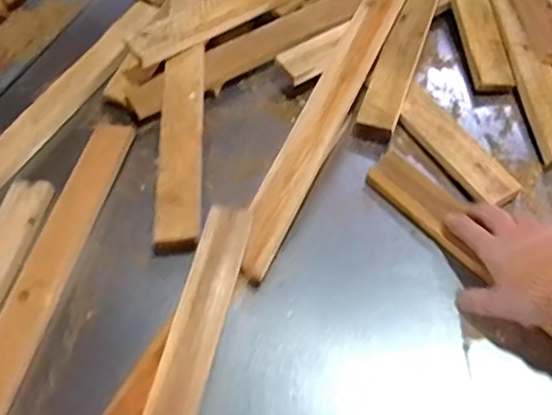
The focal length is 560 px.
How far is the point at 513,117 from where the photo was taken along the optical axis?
2.394 ft

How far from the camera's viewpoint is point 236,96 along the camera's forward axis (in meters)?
0.811

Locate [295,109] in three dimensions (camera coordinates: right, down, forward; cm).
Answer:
(2.7, -13.6, 77.4)

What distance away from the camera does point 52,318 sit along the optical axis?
0.644 metres

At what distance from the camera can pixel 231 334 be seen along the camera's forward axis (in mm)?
622

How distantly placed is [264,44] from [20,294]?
46.8 cm

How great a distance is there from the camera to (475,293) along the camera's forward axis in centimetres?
58.2

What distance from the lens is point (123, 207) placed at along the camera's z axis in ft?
2.379

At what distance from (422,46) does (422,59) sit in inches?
0.84

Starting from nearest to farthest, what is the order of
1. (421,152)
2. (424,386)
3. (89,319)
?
1. (424,386)
2. (89,319)
3. (421,152)

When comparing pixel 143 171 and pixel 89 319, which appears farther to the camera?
pixel 143 171

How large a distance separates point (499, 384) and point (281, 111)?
441 mm

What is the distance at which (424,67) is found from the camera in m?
0.795

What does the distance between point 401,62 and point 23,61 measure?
0.578 metres

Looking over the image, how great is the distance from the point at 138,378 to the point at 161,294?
0.353ft

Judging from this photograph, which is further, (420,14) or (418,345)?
(420,14)

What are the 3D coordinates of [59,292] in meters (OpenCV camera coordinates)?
(-0.246, 0.097, 0.660)

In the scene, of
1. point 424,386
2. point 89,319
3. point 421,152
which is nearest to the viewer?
point 424,386

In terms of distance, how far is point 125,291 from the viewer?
66.4cm

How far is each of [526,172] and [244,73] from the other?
42.1cm

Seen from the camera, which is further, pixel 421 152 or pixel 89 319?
pixel 421 152

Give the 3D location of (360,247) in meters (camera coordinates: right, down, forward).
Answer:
(0.099, 0.046, 0.643)

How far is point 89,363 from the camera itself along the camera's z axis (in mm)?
622
